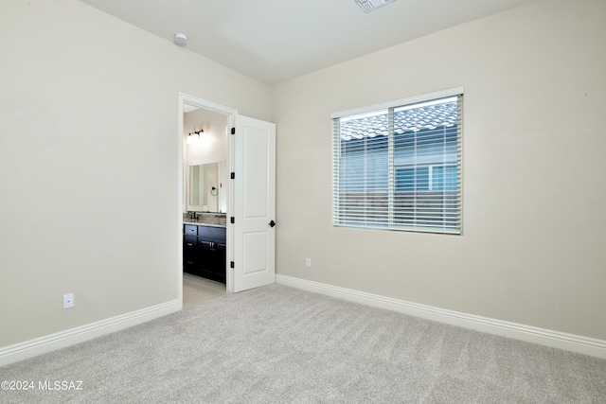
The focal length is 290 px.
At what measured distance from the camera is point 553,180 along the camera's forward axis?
2.36 metres

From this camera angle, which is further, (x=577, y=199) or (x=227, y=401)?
(x=577, y=199)

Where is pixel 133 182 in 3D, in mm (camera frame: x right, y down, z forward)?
(-1618, -189, 2758)

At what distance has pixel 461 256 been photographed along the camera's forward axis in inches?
108

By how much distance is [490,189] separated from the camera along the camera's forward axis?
2607 millimetres

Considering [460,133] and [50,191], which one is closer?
[50,191]

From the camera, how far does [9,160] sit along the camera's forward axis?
2.08 metres

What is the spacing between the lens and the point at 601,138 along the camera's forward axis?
2189 mm

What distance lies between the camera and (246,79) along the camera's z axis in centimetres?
391

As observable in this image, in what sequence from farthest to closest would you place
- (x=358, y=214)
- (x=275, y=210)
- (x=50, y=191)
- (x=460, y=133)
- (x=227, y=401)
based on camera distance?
1. (x=275, y=210)
2. (x=358, y=214)
3. (x=460, y=133)
4. (x=50, y=191)
5. (x=227, y=401)

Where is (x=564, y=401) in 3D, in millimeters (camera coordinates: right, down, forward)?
(1542, 1177, 1706)

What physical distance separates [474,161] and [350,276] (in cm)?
179

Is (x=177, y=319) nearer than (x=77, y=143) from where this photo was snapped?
No

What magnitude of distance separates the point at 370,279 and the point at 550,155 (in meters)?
2.00

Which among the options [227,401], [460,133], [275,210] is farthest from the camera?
[275,210]

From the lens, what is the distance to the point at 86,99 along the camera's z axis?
2.46 metres

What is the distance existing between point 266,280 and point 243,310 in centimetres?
93

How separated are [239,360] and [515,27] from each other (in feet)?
11.6

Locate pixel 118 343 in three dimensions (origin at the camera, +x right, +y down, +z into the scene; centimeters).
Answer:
(-150, 116, 236)

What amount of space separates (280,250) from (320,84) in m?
2.28

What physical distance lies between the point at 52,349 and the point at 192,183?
3.43 meters

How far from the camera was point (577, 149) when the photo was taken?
7.46 ft

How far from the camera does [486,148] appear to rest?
2625mm
